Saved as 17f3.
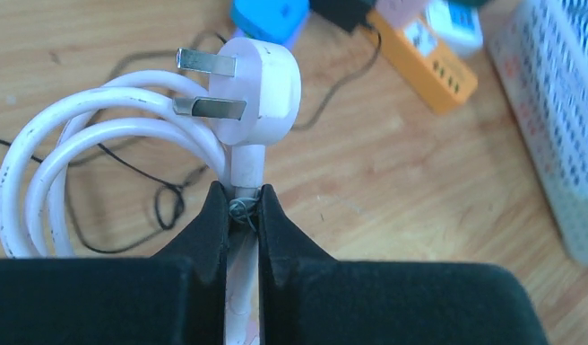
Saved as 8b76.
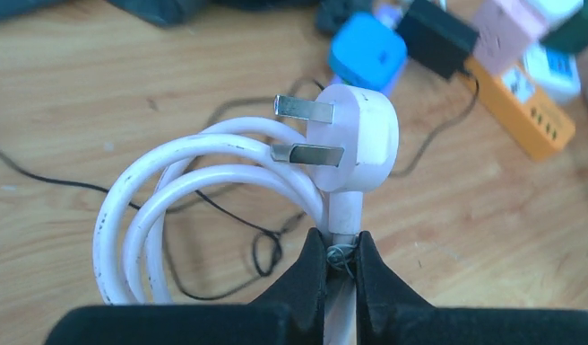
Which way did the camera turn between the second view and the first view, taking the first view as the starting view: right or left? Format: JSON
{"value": "left"}
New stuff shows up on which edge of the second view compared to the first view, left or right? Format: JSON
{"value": "left"}
